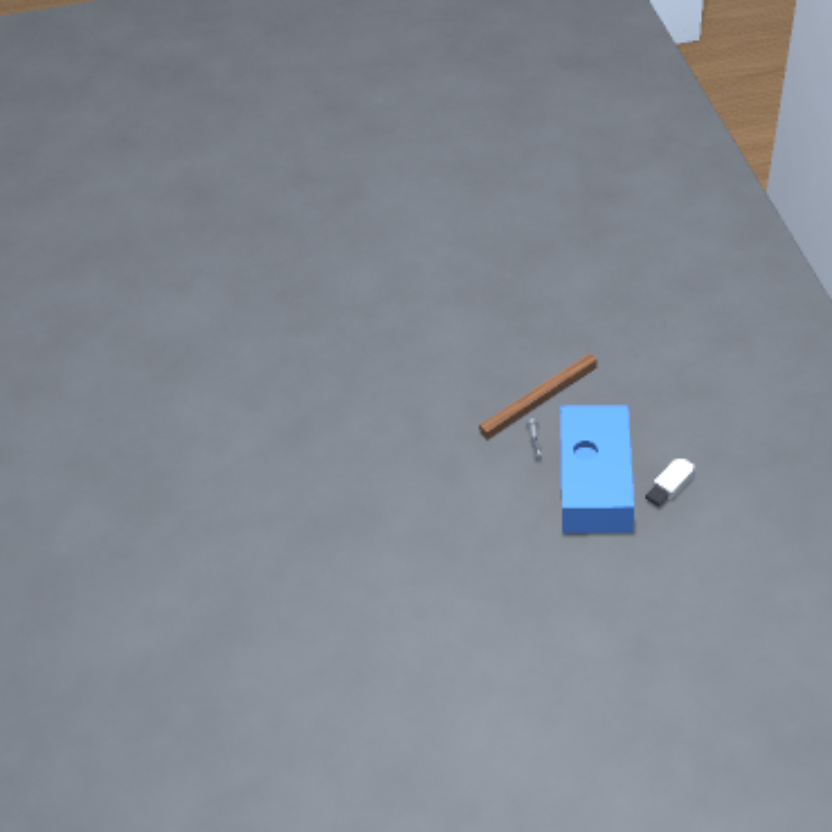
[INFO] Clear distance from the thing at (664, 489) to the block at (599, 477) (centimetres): 1.0
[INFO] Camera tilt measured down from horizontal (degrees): 49
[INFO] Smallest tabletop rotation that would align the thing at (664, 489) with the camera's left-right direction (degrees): 46
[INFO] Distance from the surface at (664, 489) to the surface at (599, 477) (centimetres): 5.2
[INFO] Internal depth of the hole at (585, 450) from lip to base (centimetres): 0.7
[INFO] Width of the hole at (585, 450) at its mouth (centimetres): 1.8
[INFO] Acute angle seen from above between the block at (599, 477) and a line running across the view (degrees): 86
